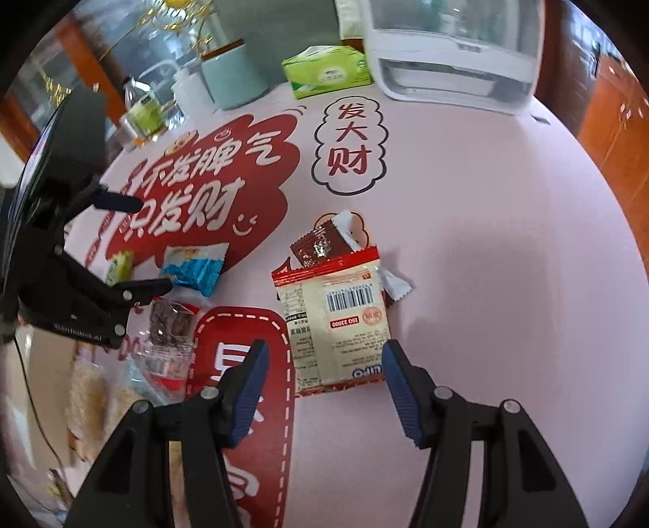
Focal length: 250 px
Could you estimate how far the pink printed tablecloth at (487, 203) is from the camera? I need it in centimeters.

18

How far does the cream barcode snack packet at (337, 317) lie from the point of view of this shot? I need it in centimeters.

14

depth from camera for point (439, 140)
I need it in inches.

9

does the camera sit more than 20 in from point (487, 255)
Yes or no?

no

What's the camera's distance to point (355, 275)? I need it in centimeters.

15

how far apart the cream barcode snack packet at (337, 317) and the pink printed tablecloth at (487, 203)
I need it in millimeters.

169

